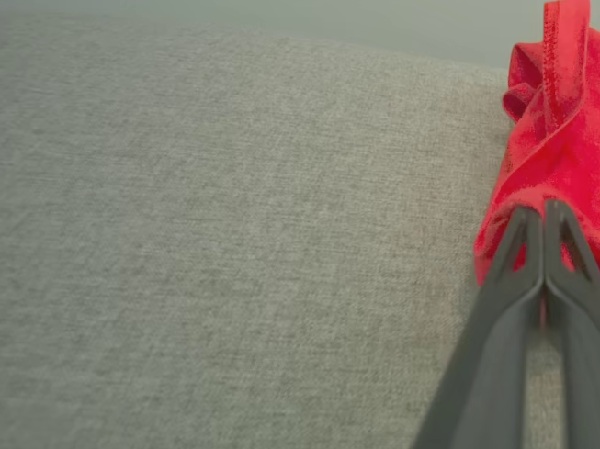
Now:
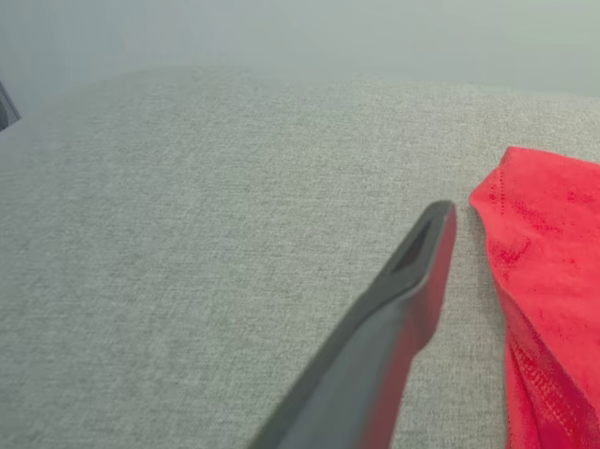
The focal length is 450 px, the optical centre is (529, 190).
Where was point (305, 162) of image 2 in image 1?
[107, 256]
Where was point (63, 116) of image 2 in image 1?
out of view
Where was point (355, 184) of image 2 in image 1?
[194, 321]
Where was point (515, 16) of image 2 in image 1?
out of view
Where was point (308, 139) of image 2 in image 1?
[133, 192]
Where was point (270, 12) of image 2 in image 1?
out of view
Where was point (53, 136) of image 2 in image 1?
out of view
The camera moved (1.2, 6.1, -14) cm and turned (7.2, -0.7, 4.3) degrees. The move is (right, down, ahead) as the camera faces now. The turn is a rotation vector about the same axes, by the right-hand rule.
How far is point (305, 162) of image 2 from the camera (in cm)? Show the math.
In image 1: (107, 256)
Lens distortion: too large to triangulate
Depth: about 26.5 cm
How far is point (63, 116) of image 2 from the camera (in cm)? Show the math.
In image 1: out of view, so can't triangulate
Depth: about 28.9 cm
